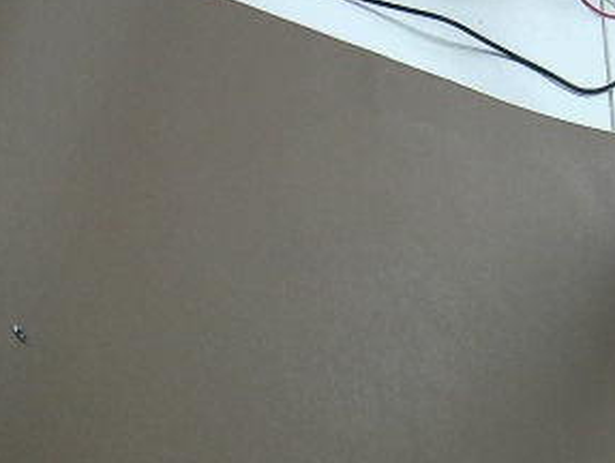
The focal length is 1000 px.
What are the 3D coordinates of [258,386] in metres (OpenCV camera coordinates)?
(-0.016, 0.052, 0.331)

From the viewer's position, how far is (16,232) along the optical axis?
13.12 inches

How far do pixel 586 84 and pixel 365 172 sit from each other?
12.98 inches

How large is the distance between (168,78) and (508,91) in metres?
0.313

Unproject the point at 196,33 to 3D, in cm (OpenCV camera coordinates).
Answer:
(-4.5, -8.1, 41.9)

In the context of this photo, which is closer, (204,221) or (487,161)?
(204,221)

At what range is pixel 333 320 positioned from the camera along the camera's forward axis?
0.358 meters

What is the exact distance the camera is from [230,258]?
1.175 feet

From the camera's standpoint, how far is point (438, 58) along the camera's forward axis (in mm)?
642

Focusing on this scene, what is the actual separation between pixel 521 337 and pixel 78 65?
19.9cm

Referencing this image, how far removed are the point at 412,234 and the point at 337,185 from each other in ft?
0.117

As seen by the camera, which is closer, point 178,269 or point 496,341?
point 178,269

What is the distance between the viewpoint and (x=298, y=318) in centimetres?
35.3

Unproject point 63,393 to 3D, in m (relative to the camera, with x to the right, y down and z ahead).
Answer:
(-0.075, 0.050, 0.305)

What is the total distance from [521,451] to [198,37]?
210mm

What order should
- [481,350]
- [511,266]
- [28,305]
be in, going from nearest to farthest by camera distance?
[28,305] → [481,350] → [511,266]

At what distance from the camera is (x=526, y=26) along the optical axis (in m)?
0.696

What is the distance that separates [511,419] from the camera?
1.179 feet

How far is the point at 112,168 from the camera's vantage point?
0.363m

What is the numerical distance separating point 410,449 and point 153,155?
14.2cm

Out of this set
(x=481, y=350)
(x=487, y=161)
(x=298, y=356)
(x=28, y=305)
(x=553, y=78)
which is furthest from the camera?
(x=553, y=78)

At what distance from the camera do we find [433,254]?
394 millimetres
